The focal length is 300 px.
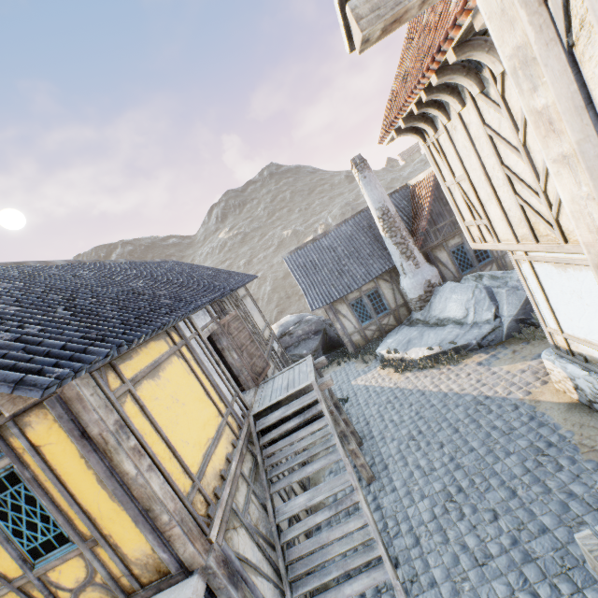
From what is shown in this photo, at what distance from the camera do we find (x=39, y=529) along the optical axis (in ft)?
12.2

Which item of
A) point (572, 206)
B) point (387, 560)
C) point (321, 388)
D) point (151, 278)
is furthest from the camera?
point (151, 278)

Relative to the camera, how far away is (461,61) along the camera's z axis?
3.94 meters

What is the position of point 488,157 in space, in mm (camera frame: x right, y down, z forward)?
(2855, -2136, 4512)

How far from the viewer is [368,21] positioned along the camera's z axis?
2.21 metres

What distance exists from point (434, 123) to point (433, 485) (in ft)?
24.0

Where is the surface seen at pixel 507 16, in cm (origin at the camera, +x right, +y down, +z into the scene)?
(126, -171, 181)

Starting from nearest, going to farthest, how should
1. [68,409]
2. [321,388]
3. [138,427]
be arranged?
[68,409], [138,427], [321,388]

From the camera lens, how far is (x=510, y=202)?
15.0ft

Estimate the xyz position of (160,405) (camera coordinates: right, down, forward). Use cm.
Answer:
(-214, 165, 461)

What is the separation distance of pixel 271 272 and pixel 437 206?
4780 centimetres

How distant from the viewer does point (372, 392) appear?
11.1m

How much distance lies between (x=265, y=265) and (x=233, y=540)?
61795 millimetres

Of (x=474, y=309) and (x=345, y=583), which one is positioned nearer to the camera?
(x=345, y=583)

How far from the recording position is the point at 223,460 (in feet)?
17.7

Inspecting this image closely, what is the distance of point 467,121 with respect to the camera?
4.52m

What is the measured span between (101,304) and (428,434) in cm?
810

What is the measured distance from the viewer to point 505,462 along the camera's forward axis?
614 cm

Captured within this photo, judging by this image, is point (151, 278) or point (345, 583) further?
point (151, 278)

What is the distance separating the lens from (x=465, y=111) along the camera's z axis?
14.6 feet

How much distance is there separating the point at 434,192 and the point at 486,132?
9863 mm

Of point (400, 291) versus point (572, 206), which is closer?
point (572, 206)

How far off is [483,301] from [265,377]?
810 cm
